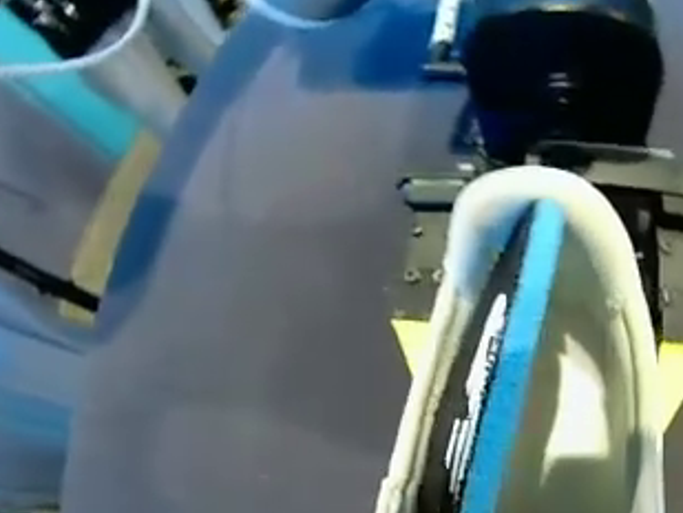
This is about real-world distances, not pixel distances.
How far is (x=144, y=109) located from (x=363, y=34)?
1035 millimetres

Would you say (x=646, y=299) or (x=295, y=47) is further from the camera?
(x=295, y=47)

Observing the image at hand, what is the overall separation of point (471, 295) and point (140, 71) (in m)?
1.29

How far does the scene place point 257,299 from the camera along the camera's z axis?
0.28 m

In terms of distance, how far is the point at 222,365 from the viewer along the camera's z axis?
0.27 meters

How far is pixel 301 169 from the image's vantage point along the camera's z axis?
0.32 m

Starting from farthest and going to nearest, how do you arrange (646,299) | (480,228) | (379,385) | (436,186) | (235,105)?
1. (235,105)
2. (379,385)
3. (436,186)
4. (646,299)
5. (480,228)

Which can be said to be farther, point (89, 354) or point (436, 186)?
point (89, 354)

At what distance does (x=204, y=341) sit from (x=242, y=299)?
0.121 feet

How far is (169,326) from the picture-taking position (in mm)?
314

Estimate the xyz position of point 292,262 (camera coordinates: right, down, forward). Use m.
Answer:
(-0.029, 0.003, 0.282)

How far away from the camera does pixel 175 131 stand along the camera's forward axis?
17.41 inches

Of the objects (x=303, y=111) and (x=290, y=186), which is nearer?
(x=290, y=186)

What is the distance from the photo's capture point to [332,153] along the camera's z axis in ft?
1.03

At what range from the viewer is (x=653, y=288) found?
145 mm

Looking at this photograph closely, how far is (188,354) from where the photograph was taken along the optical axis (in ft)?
0.96

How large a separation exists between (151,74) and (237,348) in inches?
45.44

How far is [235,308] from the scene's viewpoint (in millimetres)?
288

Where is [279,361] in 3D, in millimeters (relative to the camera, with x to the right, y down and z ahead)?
(-35, 56, 254)

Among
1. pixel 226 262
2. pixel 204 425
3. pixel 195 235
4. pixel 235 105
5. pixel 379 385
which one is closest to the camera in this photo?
pixel 379 385

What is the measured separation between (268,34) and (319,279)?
329mm

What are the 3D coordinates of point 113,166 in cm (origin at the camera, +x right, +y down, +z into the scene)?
(-122.6, -53.4, 225.6)

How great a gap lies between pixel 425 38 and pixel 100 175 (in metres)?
2.29
